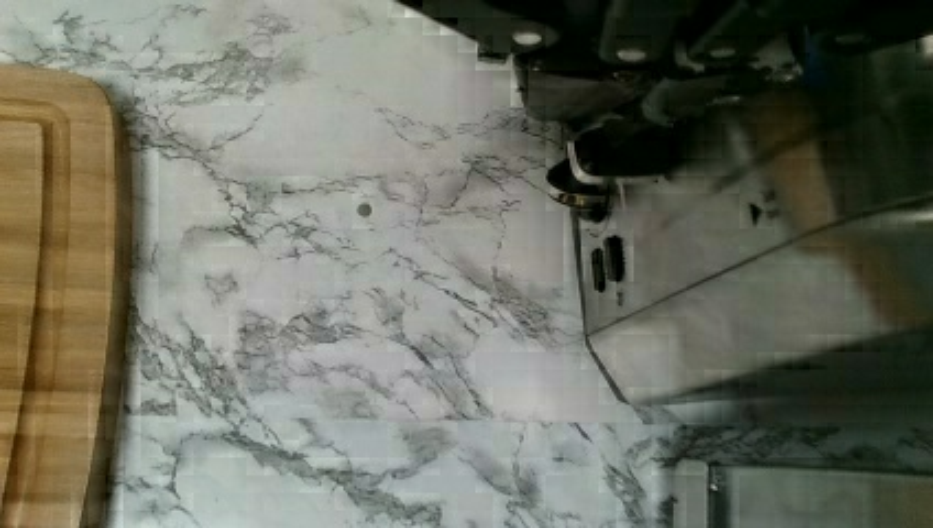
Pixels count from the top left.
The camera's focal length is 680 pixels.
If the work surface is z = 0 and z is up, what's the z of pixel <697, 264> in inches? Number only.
4.4
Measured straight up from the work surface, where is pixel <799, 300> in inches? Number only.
5.5
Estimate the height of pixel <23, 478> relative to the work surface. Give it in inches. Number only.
0.7
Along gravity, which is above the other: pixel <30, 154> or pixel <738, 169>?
pixel <738, 169>
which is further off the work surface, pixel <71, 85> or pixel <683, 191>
pixel <683, 191>
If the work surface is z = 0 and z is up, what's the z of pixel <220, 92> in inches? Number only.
0.0
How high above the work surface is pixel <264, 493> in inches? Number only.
0.0
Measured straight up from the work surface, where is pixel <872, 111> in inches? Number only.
6.6
